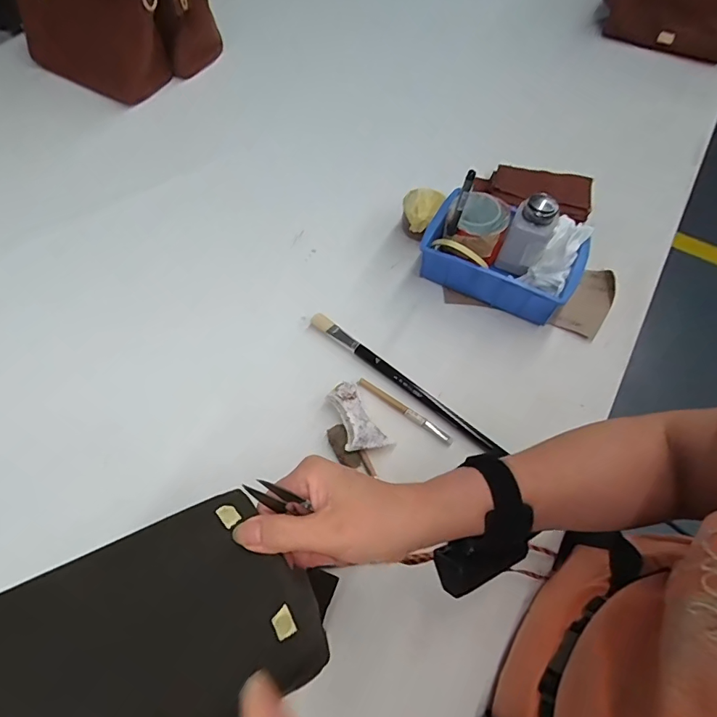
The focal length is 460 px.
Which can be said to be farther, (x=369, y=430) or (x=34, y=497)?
(x=34, y=497)

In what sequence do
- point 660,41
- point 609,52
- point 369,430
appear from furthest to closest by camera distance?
1. point 609,52
2. point 660,41
3. point 369,430

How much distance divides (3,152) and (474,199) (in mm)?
782

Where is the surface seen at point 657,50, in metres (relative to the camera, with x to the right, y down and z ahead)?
(0.609, -0.626, 0.926)

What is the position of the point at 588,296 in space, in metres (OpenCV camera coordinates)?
(0.316, -0.085, 0.625)

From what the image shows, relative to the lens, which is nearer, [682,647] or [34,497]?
[682,647]

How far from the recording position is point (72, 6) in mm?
747

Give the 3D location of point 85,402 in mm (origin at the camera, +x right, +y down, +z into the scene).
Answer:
(-472, 76, 788)

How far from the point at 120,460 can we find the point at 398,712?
617 mm

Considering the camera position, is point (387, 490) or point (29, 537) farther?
point (29, 537)

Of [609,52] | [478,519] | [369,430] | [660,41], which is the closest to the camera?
[478,519]

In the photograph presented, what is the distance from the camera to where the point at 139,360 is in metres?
0.814

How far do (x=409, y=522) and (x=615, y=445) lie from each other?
170 mm

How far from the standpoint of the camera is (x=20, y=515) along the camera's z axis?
720 mm

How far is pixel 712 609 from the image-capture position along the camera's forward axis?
20.1 centimetres

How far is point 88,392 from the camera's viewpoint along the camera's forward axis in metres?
0.791

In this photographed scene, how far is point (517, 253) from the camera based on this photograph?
23.72 inches

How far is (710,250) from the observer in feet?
5.427

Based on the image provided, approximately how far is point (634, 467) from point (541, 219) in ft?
1.137

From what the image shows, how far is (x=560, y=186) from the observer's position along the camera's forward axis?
2.367ft

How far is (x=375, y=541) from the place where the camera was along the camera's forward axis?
272 millimetres

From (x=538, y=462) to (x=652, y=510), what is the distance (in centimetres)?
8.4

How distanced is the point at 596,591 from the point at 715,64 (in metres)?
1.136
